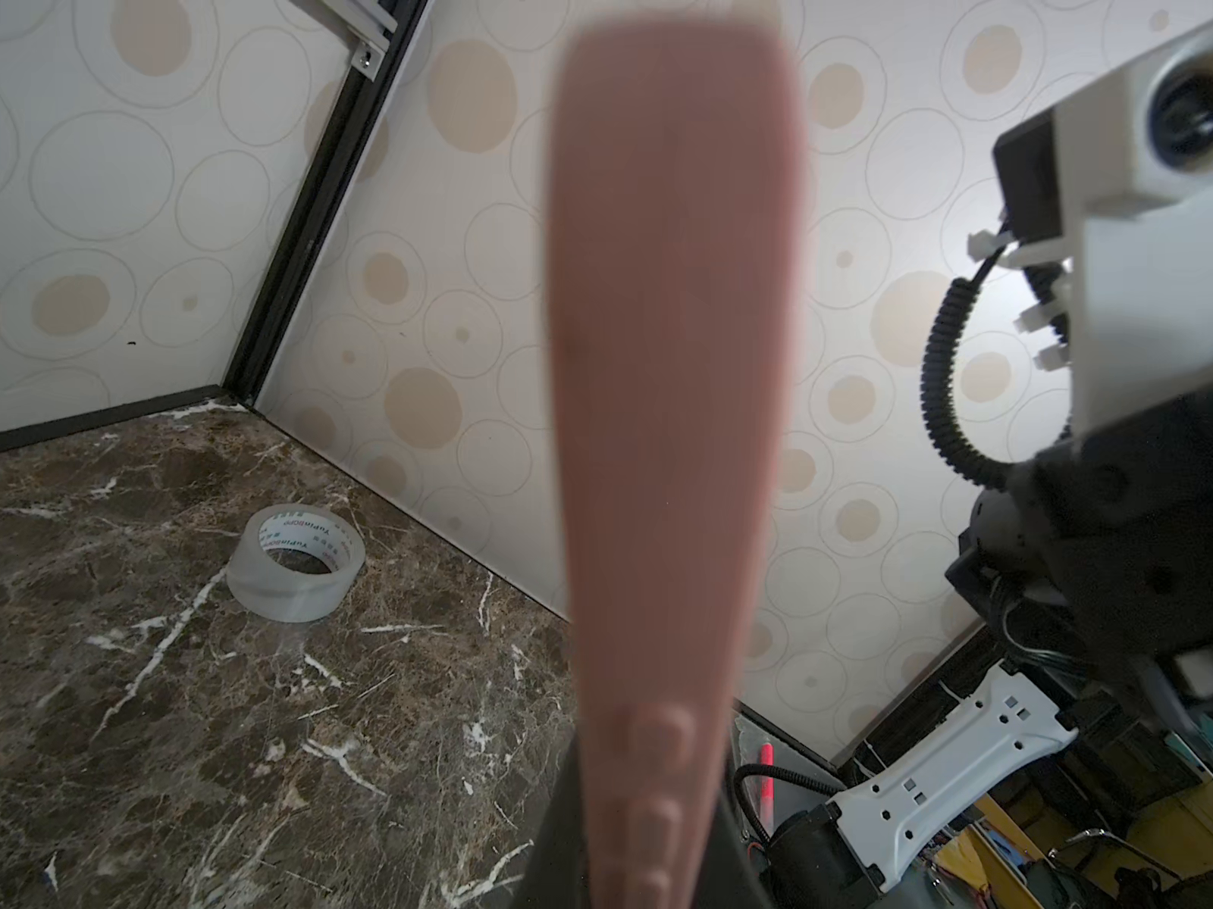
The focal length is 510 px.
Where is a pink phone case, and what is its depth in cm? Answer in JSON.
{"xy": [675, 130], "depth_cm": 3.9}
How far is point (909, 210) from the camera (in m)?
0.58
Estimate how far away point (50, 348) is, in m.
0.44
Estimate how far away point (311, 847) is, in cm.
33.2
